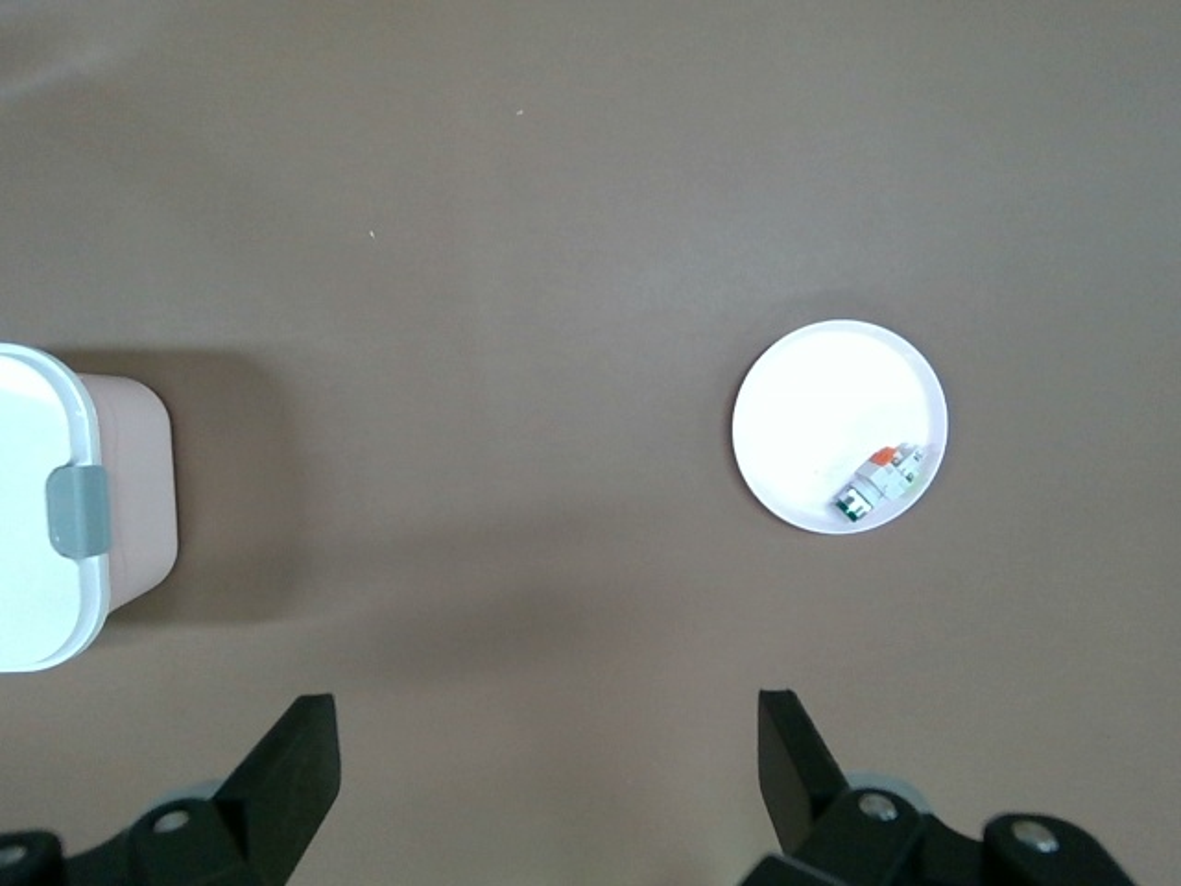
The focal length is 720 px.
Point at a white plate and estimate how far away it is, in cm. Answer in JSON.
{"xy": [842, 388], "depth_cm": 62.5}
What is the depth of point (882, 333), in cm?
61.2
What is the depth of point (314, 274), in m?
0.634
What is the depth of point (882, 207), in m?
0.614
